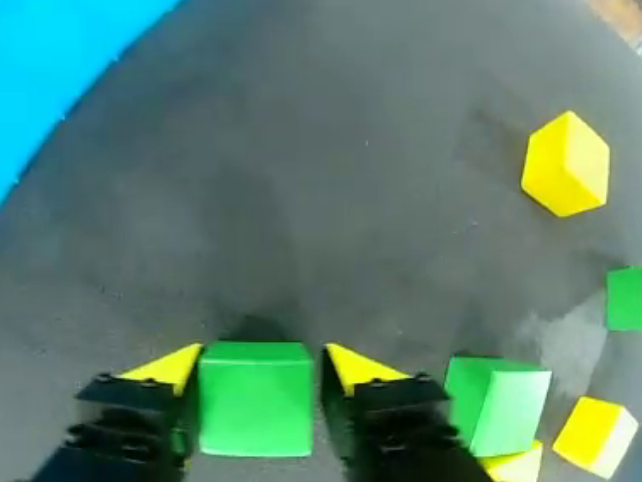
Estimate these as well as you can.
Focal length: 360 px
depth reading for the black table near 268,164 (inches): 5
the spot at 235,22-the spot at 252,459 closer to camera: spot at 252,459
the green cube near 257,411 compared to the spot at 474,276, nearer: green cube near 257,411
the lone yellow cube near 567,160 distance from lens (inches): 4
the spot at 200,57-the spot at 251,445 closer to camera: spot at 251,445
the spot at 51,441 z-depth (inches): 4
